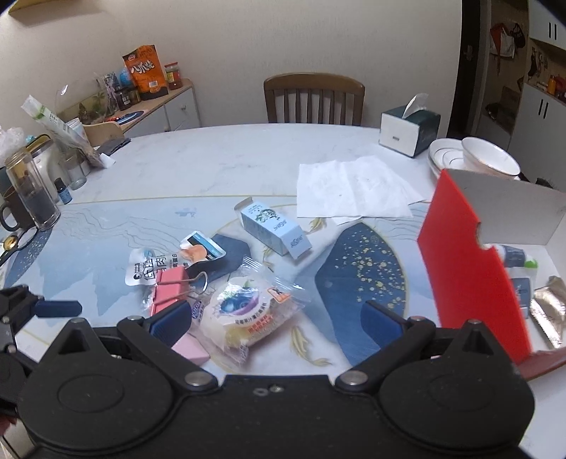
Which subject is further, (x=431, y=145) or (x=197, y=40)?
(x=197, y=40)

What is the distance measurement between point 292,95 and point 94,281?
1.130 meters

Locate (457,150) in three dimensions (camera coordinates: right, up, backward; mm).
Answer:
(342, 172, -394)

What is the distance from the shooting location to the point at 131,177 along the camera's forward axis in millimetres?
486

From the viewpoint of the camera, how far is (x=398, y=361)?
6.1 centimetres

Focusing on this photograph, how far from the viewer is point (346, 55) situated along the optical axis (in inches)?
36.35

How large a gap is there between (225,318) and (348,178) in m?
0.299

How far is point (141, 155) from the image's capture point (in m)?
0.562

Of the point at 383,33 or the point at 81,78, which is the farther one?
the point at 383,33

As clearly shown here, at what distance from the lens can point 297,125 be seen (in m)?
0.592

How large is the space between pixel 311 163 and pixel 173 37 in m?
1.103

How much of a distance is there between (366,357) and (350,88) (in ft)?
3.518

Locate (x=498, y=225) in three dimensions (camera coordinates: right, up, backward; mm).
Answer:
(302, 22, -266)

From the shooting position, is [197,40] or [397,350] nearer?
[397,350]

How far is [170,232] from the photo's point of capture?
352 millimetres

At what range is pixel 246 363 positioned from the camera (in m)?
0.219

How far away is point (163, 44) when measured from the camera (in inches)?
36.59

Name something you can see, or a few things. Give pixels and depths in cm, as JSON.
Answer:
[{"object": "wrapped blueberry cake", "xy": [248, 311], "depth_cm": 21.3}, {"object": "tissue box", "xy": [407, 131], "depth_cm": 43.3}, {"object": "silver snack pouch", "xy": [152, 268], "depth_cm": 26.2}, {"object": "red box", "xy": [471, 268], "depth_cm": 18.0}, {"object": "pink eraser block", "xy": [193, 350], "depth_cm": 21.4}, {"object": "light blue carton", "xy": [276, 230], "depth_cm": 29.2}]
